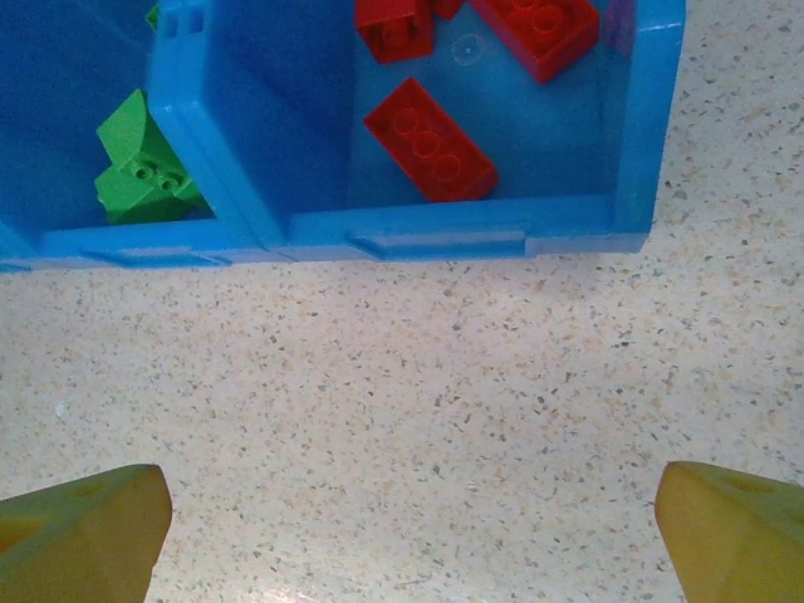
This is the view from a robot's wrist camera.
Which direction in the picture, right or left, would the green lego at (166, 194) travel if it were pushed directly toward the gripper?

Right

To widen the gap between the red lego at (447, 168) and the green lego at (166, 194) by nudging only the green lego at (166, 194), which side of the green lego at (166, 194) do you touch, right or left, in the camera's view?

Right

